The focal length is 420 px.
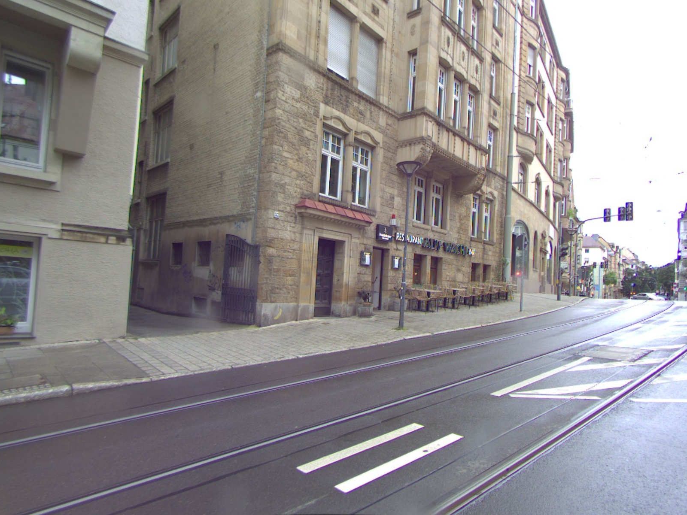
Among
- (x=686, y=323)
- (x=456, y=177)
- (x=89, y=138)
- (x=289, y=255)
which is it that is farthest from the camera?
(x=456, y=177)

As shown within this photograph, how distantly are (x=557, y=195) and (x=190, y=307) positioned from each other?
3302 cm

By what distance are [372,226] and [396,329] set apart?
15.1 feet

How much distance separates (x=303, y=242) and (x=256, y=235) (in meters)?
1.37

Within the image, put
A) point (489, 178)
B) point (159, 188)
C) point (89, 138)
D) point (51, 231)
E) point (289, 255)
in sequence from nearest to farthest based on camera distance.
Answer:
point (51, 231)
point (89, 138)
point (289, 255)
point (159, 188)
point (489, 178)

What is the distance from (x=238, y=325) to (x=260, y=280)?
4.02 ft

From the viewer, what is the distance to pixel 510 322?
1278 centimetres

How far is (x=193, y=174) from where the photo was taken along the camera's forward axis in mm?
13868

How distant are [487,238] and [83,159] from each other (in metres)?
18.3

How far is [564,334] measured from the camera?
1032 centimetres

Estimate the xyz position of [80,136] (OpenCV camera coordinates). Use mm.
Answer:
(-4837, -2140, 7610)

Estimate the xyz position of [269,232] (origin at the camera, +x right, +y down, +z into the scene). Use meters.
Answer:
(-1.89, -0.62, 10.82)

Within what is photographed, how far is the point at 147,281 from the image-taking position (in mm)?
15946

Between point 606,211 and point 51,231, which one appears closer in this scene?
point 51,231

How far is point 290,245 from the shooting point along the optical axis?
448 inches

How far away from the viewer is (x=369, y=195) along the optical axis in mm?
14261

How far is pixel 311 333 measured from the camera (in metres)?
9.69

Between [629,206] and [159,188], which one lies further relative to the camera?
[629,206]

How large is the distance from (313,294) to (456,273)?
853cm

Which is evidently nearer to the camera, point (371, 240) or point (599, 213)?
point (371, 240)

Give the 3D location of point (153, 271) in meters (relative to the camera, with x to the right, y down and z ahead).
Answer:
(-7.11, 0.49, 15.57)

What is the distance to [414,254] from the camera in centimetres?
1722

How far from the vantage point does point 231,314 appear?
1140cm
